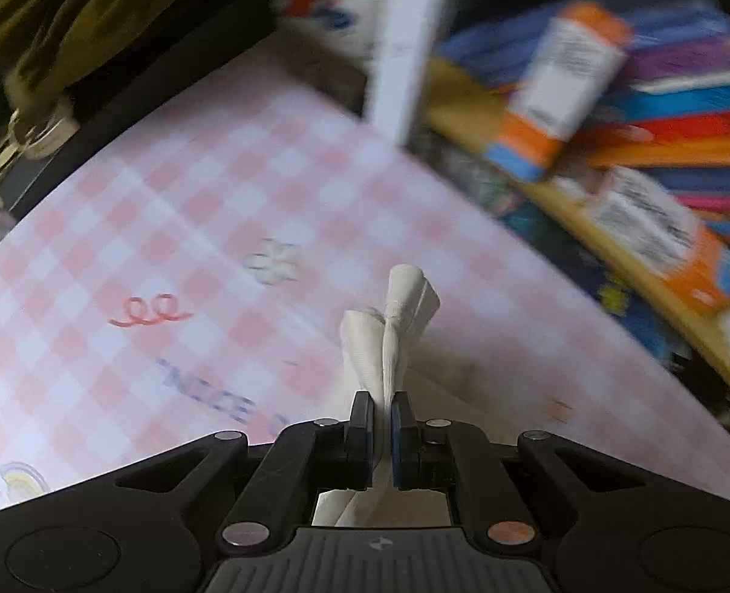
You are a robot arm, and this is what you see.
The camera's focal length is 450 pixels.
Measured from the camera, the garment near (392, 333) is 14.8 cm away.
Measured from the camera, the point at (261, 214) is 35.0 cm away.
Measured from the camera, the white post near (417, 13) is 26.7 cm away.
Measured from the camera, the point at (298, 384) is 30.3 cm away.
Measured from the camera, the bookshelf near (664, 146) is 28.5 cm away.
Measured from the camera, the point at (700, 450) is 31.0 cm away.
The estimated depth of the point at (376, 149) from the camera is 38.6 cm.
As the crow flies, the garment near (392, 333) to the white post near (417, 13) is 23.9 cm.
